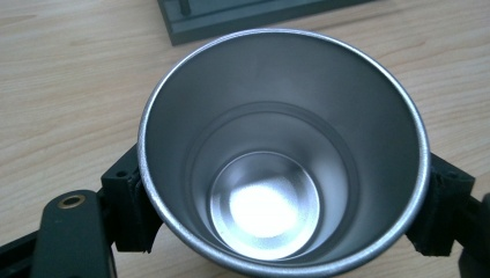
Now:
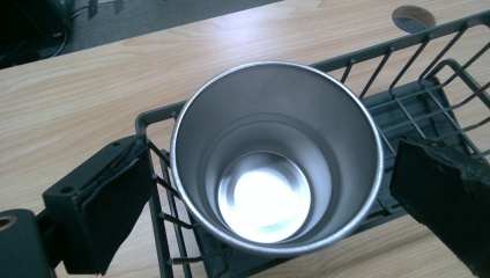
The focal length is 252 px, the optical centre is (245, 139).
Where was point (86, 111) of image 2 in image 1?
out of view
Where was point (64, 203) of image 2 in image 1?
on the gripper
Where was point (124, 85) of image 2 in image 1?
out of view
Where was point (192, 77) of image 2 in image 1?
out of view
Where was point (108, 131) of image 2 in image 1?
out of view
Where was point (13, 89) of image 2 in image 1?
out of view
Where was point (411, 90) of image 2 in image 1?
out of view
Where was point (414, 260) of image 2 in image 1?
[342, 33]
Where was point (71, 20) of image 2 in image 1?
out of view
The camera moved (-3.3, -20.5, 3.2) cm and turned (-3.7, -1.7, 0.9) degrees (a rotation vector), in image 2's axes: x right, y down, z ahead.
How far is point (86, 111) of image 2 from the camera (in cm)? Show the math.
In image 1: out of view, so can't triangulate
Depth ≈ 26.0 cm
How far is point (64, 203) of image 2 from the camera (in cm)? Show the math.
In image 1: it moves with the camera, so can't triangulate
Depth ≈ 5.7 cm
